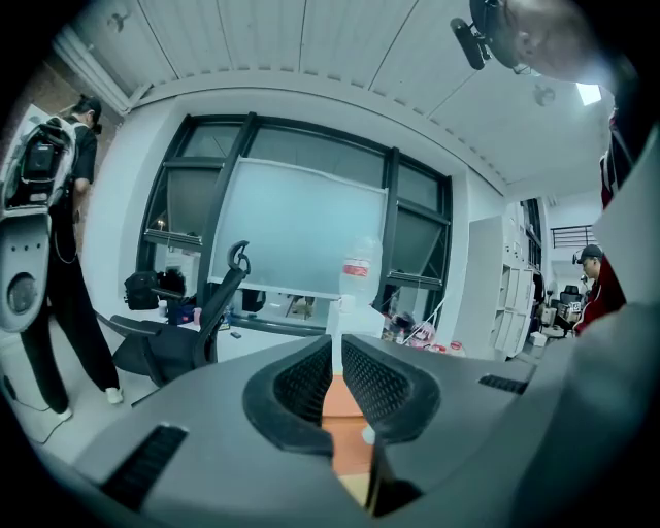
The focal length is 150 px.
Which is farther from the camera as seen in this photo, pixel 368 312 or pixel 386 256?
pixel 386 256

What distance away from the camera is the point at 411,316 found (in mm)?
2087

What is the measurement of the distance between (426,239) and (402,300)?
0.92 metres

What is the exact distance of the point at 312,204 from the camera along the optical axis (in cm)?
145.9

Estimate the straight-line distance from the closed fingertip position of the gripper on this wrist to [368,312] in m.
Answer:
0.89

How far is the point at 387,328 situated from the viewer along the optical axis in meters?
1.88

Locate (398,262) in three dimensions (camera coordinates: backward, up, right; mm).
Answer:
(-1817, -6, 810)

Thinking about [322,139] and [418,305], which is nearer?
[322,139]

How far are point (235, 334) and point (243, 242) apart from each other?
32.76 inches

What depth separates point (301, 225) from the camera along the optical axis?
1.44 meters

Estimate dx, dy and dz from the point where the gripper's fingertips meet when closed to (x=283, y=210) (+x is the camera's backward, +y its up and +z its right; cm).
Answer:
(-129.2, 53.8, -47.2)

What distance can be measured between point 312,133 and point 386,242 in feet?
4.84

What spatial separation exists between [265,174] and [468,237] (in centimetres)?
230.5

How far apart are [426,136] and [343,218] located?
1.37m

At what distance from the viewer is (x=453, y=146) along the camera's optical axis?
4.473ft

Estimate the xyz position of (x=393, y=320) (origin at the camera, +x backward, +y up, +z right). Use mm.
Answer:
(-1953, -787, 825)

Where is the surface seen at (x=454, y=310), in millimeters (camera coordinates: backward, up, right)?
(-1484, -564, 1403)

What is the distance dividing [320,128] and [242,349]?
223.9 cm

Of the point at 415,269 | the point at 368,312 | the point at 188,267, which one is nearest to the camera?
the point at 368,312

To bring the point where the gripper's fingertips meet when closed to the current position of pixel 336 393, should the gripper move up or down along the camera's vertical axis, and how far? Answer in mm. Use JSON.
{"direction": "down", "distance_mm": 282}

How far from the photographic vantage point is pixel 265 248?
1379mm

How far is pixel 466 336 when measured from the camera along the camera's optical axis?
125.1 cm

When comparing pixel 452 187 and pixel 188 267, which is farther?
pixel 452 187

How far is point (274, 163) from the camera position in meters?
1.36

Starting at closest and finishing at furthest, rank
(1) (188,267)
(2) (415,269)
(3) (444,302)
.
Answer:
(1) (188,267) → (3) (444,302) → (2) (415,269)

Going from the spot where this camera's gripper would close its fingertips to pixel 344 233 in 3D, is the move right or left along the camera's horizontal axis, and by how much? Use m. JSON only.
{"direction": "right", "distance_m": 0.119}

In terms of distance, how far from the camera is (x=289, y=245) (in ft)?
4.67
